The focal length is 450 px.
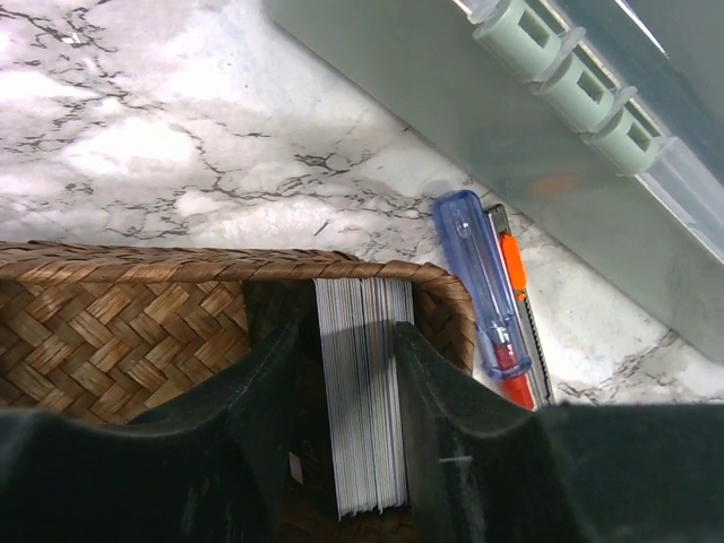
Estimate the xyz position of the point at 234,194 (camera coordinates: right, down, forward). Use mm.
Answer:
(-53, -33, 180)

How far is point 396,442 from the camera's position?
151 mm

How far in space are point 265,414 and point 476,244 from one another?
0.14 metres

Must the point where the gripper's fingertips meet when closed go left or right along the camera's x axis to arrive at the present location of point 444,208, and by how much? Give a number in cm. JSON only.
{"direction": "right", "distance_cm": 4.3}

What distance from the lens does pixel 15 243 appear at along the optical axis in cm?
14.4

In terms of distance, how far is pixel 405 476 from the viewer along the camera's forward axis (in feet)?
0.50

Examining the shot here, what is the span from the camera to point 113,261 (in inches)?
4.02

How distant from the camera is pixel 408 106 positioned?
19.2cm

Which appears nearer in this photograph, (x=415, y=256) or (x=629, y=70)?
(x=629, y=70)

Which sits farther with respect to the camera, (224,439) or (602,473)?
(224,439)

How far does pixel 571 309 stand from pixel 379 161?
149 millimetres

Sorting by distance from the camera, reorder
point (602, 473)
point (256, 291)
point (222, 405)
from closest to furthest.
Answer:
point (602, 473) < point (222, 405) < point (256, 291)

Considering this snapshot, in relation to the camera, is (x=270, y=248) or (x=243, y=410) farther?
(x=270, y=248)

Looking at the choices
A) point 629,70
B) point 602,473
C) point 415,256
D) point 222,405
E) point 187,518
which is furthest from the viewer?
point 415,256

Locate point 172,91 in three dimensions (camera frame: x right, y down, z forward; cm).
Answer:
(-7.4, -7.0, 16.8)

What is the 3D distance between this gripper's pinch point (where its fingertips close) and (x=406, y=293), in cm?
2.4

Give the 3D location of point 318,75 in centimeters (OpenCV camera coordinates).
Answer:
(-2.0, -8.6, 19.0)

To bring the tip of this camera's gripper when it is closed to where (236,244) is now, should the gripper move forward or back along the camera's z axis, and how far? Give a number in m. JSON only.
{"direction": "forward", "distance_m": 0.033}

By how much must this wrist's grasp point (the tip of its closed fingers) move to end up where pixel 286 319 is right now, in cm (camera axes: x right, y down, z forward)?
(-2.3, -0.3, 1.1)

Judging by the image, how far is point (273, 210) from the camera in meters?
0.19

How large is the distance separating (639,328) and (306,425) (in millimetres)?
243

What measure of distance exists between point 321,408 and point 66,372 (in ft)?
0.31

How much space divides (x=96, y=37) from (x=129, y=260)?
0.335 feet

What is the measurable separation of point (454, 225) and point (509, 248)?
38mm

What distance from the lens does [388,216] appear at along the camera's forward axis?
0.686ft

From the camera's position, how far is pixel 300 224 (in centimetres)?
19.2

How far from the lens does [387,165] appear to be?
207 mm
